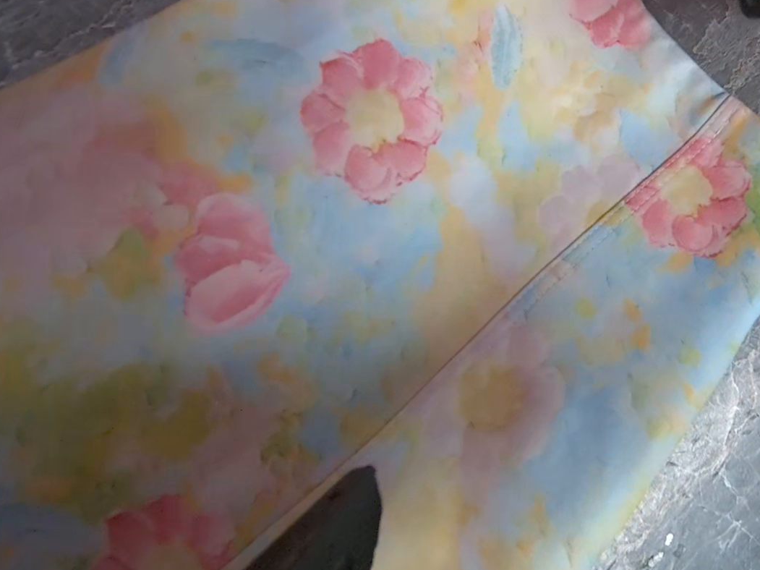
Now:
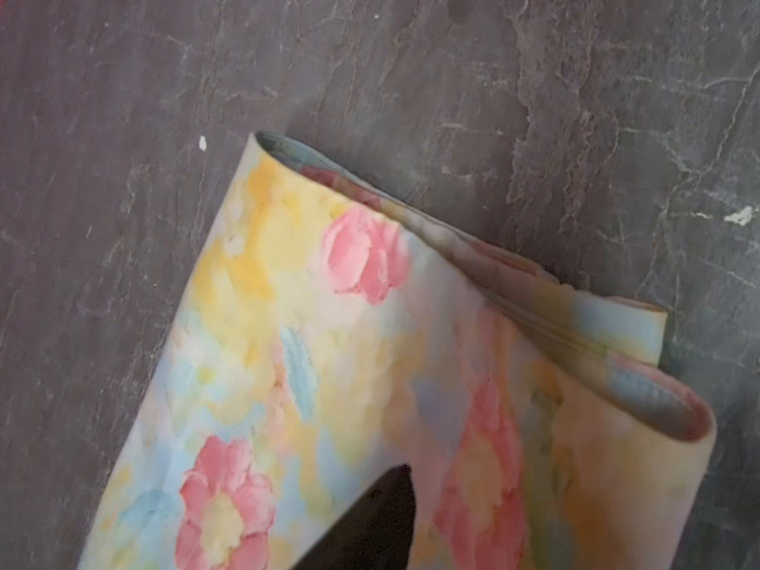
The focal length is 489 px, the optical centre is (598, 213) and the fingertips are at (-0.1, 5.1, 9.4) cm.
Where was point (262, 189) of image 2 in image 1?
out of view
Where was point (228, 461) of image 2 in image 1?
[403, 71]
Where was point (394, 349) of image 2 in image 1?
[606, 83]
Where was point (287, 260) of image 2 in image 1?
out of view
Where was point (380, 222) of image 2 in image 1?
out of view
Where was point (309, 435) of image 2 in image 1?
[498, 99]
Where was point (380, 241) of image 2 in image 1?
[624, 7]
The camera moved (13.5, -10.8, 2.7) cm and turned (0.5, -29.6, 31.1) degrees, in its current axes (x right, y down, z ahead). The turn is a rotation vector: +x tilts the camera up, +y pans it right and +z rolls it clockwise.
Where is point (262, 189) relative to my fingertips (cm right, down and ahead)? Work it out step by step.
Same point in image 1: out of view, so can't triangulate
Estimated depth: about 16.4 cm
Right of the camera = (x - centre x) * depth / focal length = (262 - 598) * 16.4 / 489 = -11.3 cm
Down from the camera = (y - centre y) * depth / focal length = (189 - 213) * 16.4 / 489 = -0.8 cm
From the fingertips = (right, down, depth) - fingertips = (-11.3, -0.8, 16.4) - (-0.1, 5.1, 9.4) = (-11.2, -5.9, 7.0) cm
Between the fingers? no
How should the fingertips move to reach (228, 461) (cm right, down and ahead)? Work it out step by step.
Same point in image 1: (403, 71)
Lens distortion: small
With the camera's turn undone = (403, 71) rotated by (-0.5, 29.6, -31.1) degrees = (615, 134)
Disparity in x = 615 - 228 = 387 px
Pixels from centre = 615 - 598 = 17 px
Depth = (focal length * move right - pixels from centre * move ahead) / disparity = (489 * 13.5 - 17 * 2.7) / 387 = (6601.5 - 45.9) / 387 = 6555.6 / 387 = 16.9 cm
Right of the camera: about -12.8 cm
Down from the camera: about 8.0 cm
From the fingertips = (right, down, depth) - fingertips = (-12.8, 8.0, 16.9) - (-0.1, 5.1, 9.4) = (-12.7, 2.9, 7.5) cm
Between the fingers? no
